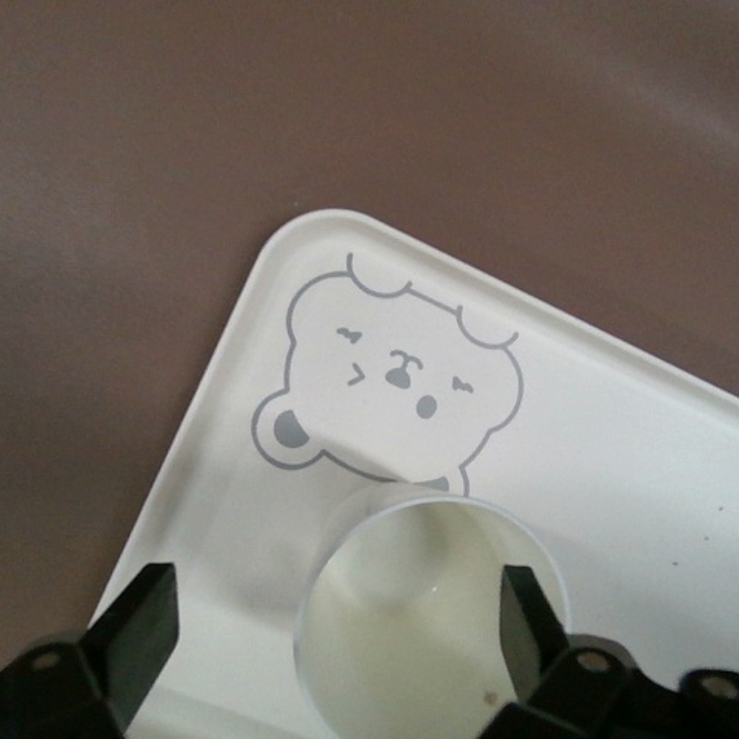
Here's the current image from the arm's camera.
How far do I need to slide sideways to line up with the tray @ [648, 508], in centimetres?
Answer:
right: 12.9 centimetres
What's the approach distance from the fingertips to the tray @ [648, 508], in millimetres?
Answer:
93 millimetres
